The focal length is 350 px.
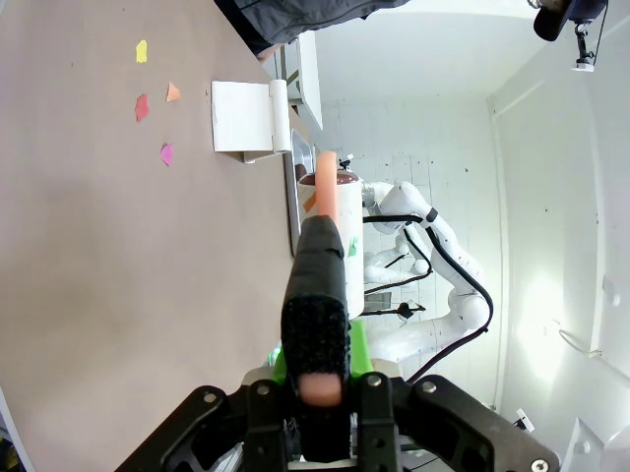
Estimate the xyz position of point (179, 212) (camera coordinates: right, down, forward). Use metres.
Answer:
(-0.154, -0.045, 0.361)

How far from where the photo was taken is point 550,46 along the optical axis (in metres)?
2.091

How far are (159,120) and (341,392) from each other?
12.87 inches

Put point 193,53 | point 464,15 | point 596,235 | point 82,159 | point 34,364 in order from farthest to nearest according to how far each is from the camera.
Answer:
point 464,15 → point 596,235 → point 193,53 → point 82,159 → point 34,364

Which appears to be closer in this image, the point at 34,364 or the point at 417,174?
the point at 34,364

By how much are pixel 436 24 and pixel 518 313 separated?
2.910m

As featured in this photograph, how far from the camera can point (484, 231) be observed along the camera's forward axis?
3827 millimetres

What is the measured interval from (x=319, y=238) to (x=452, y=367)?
4448 mm

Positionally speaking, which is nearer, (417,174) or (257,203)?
(257,203)

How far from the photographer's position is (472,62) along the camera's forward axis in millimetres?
2864

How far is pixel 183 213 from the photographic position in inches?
14.56

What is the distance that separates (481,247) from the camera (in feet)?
12.610

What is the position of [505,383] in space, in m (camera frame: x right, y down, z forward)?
(2.157, 1.511, 3.615)

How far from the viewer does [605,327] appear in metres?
1.815

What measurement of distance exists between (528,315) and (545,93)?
209.7 centimetres

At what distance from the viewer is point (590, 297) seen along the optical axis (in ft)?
6.632

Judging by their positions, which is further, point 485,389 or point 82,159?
point 485,389

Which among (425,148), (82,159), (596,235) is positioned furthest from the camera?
(425,148)

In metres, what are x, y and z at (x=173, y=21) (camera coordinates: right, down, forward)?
(-0.171, -0.269, 0.322)

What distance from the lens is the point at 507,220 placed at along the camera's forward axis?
3572 millimetres

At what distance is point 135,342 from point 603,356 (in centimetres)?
265.0

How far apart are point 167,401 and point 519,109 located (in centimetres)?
372.0

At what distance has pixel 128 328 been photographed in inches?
10.27
